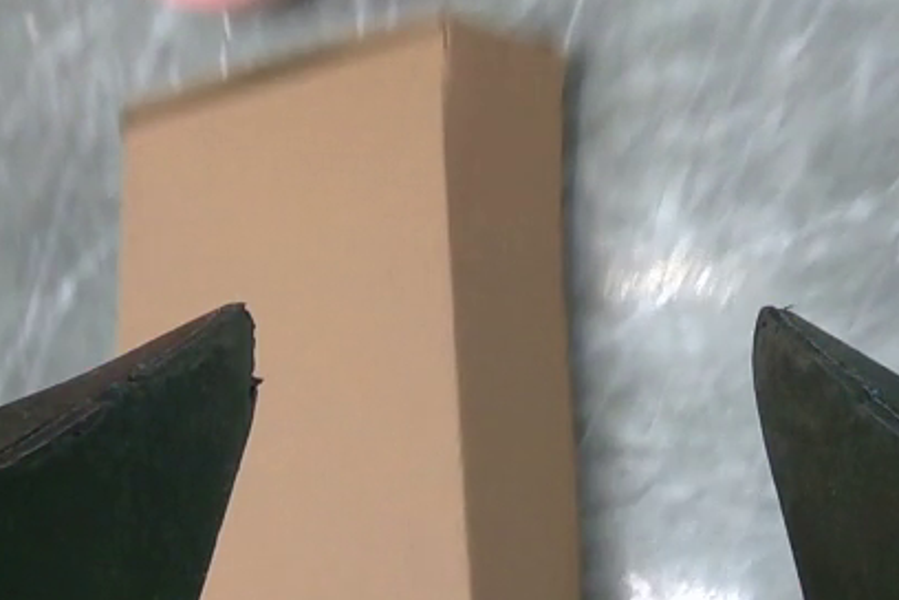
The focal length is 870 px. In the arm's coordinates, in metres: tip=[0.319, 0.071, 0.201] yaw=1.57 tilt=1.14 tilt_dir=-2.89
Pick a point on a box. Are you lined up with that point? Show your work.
Box: at (366, 190)
Spot straight below the gripper: (773, 365)
Error right in the image ≈ -0.130 m
Error up in the image ≈ 0.064 m
Image right, in the arm's axes = (cos(yaw), sin(yaw)) = (cos(1.57), sin(1.57)) = (0.001, 1.000)
Image up, in the arm's axes = (-sin(yaw), cos(yaw)) = (-1.000, 0.001)
Move = error right · image right + error up · image up = -0.130 · (0.001, 1.000) + 0.064 · (-1.000, 0.001) = (-0.064, -0.130) m
New position = tip + move = (0.319, 0.071) + (-0.064, -0.130) = (0.255, -0.059) m
Distance to move = √((-0.064)² + (-0.130)²) = 0.145 m
Lined up (within 0.02 m)? 0.145 ≥ 0.02, so no
